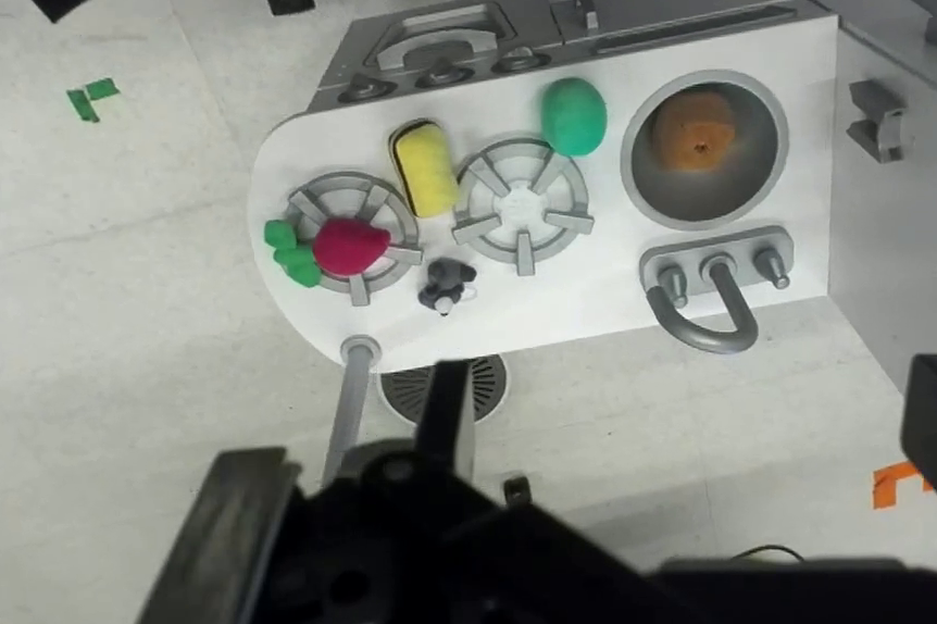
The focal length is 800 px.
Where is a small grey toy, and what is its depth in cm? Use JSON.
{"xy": [445, 285], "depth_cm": 81.9}
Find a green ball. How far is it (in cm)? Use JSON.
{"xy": [574, 115], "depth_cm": 71.7}
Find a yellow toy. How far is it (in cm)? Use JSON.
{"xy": [426, 171], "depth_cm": 71.3}
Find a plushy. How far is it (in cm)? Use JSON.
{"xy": [695, 130], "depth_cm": 76.8}
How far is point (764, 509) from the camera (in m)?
1.89
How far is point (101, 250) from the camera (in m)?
1.30
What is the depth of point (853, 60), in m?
0.71
